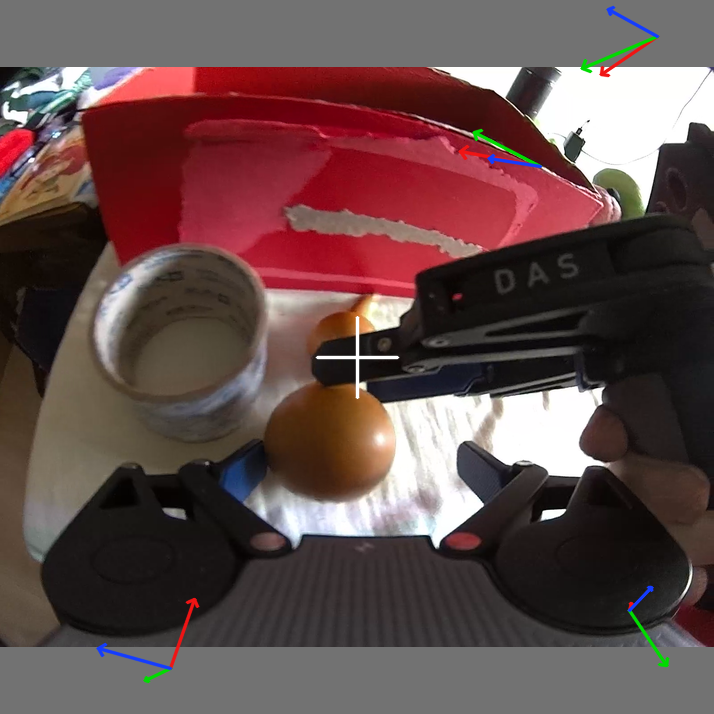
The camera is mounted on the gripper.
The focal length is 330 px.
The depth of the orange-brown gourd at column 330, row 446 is five inches.
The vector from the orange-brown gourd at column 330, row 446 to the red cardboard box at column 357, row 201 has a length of five inches.
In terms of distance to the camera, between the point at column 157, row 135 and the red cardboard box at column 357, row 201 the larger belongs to the red cardboard box at column 357, row 201.
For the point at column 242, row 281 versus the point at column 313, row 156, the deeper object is the point at column 242, row 281.
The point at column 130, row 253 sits six inches from the camera.
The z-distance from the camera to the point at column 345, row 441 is five inches.
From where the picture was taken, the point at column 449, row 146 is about five inches away.
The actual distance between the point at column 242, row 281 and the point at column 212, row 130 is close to three inches.
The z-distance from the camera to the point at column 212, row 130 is four inches.
